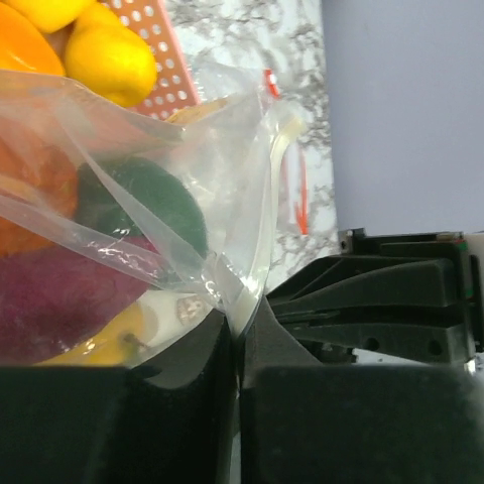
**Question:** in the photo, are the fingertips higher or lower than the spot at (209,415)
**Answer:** Higher

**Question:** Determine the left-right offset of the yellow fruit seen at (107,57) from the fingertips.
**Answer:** Left by 11.7 cm

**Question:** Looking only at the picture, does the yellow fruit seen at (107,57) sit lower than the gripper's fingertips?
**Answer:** No

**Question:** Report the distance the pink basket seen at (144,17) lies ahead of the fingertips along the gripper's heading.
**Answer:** About 30.1 cm

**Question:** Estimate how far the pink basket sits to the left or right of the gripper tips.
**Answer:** Left by 9.5 cm

